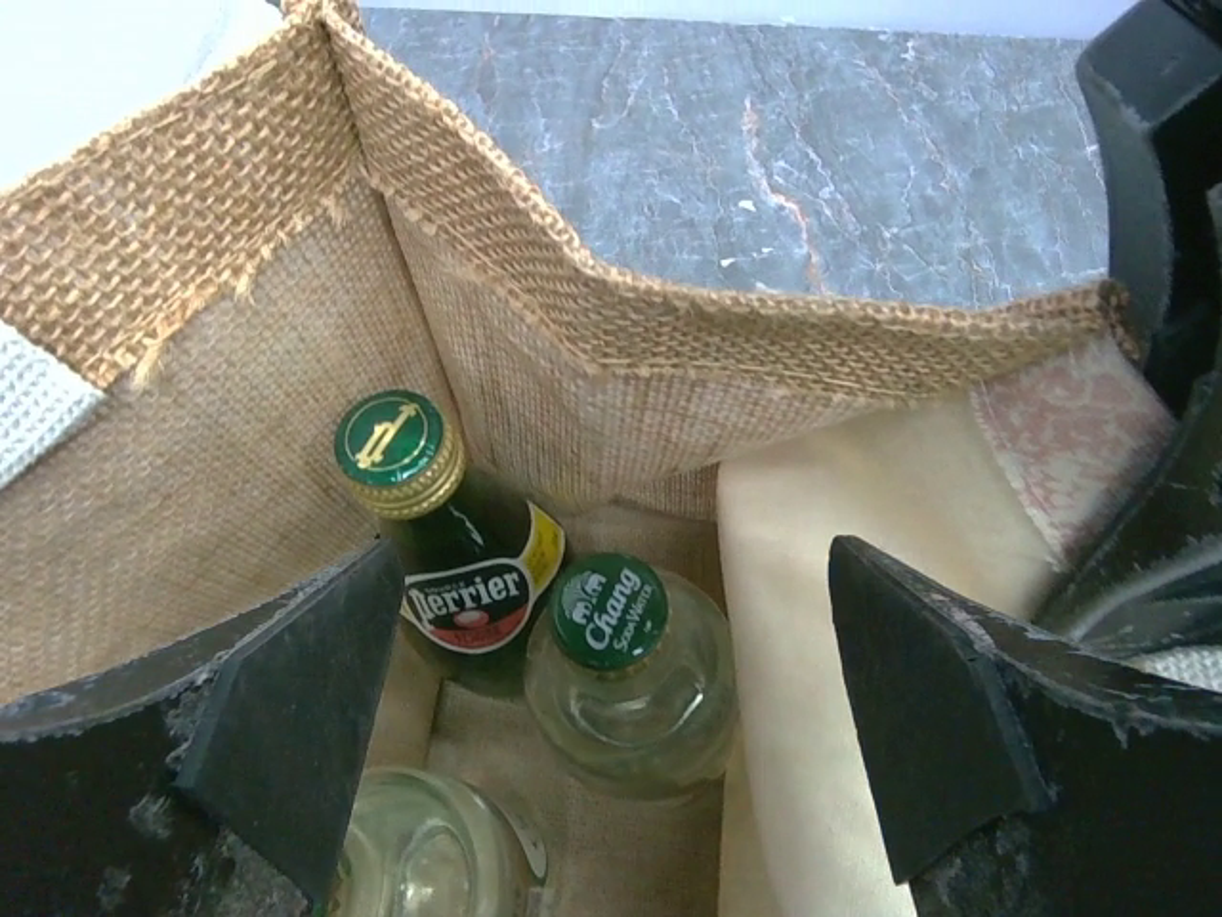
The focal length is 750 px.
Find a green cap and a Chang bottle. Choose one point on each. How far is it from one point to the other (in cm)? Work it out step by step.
Green cap: at (608, 602), depth ≈ 16.0 cm
Chang bottle: at (631, 660), depth ≈ 15.4 cm
Offset across the image ≈ 1.2 cm
Depth offset = 16.0 − 15.4 = 0.6 cm
Distance = √(offset across the image² + depth offset²) = √(1.2² + 0.6²) = 1.3 cm
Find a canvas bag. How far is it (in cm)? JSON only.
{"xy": [298, 237], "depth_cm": 13.5}
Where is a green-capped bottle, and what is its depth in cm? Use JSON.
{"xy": [482, 553], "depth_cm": 20.0}
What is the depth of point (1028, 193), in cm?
43.4
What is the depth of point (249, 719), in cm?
8.8
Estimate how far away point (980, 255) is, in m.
0.414
